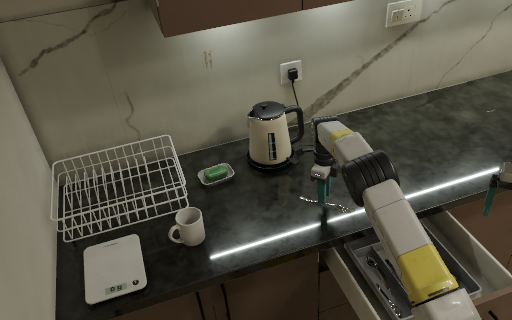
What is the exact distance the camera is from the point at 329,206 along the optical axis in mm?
1491

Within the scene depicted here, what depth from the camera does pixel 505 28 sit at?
1962mm

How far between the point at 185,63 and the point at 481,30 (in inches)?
50.08

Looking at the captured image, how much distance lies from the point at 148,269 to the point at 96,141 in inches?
21.77

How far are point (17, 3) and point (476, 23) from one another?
1.72m

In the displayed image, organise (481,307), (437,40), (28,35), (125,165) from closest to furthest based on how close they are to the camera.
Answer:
(481,307), (28,35), (125,165), (437,40)

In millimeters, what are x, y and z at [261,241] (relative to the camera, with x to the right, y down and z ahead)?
(17, 251, 1392)

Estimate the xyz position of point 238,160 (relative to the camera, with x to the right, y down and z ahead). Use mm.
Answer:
(-67, 2, 1726)

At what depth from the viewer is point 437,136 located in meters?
1.75

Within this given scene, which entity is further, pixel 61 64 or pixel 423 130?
pixel 423 130

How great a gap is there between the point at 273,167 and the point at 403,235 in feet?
2.66

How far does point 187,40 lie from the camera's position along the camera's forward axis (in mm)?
1532

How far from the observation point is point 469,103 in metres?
1.92

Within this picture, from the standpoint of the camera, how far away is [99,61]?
4.841ft

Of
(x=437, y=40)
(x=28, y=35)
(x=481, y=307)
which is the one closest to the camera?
(x=481, y=307)

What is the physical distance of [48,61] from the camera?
1424 mm

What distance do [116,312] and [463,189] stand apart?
1.15 meters

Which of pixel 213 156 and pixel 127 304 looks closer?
pixel 127 304

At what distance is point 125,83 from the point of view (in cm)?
154.6

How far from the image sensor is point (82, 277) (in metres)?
1.33

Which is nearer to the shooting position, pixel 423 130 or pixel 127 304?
pixel 127 304

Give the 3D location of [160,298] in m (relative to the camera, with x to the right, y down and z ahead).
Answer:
(-0.269, 0.390, 1.273)

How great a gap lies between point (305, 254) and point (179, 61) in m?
0.78
